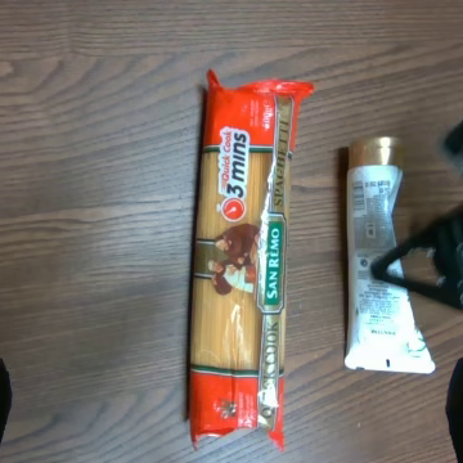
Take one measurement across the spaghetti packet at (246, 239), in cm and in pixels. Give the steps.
True size: about 28.5 cm
Opposite edges: (231, 431), (259, 83)
Size in pixels = sqrt((259 - 231)^2 + (431 - 83)^2) = 349 px
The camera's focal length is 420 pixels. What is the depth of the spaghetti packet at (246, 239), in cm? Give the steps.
Depth = focal length * true size / size in pixels = 420 * 28.5 / 349 = 34.3 cm
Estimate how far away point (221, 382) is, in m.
0.334
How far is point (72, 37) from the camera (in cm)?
34.1
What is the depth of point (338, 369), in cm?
39.9
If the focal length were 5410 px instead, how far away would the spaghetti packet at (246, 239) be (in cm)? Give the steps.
Depth = focal length * true size / size in pixels = 5410 * 28.5 / 349 = 441.8 cm
